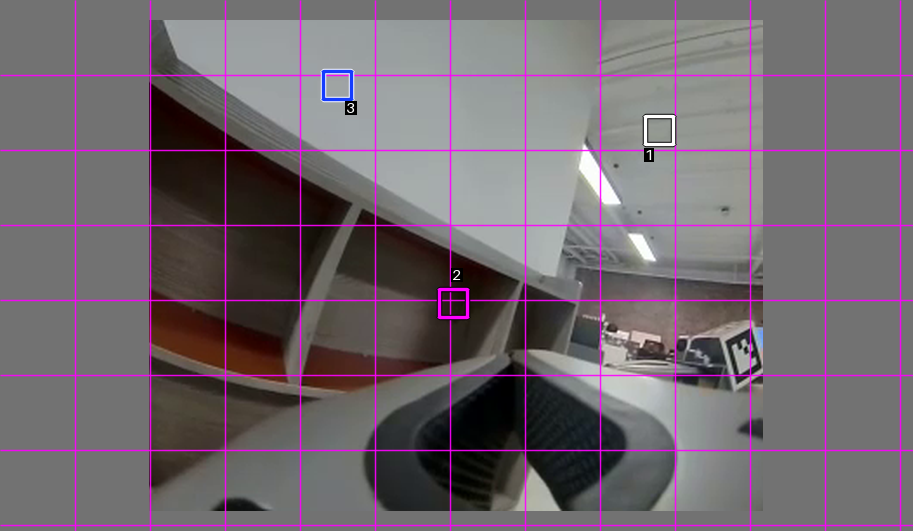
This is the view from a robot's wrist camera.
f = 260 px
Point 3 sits 32.2 cm from the camera.
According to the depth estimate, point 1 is 158.0 cm from the camera.
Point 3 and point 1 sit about 239.1 cm from each other.
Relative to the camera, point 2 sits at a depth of 52.9 cm.
